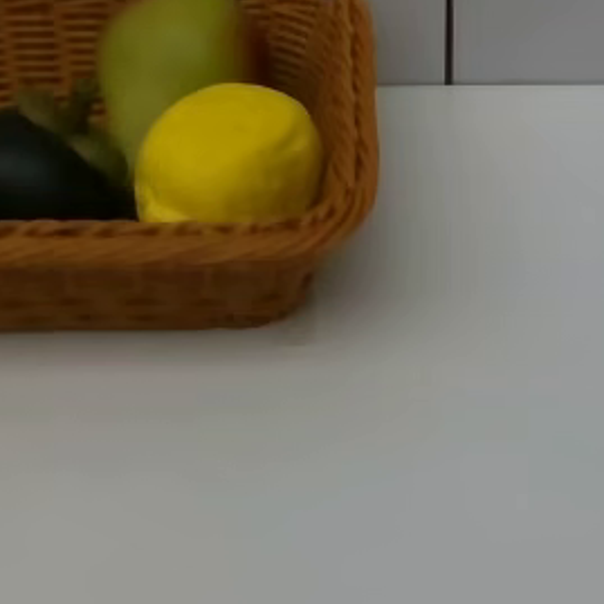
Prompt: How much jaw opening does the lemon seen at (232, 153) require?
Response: 6.7 cm

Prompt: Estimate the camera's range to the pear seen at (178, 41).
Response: 54.5 cm

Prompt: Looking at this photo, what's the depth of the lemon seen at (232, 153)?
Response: 50.7 cm

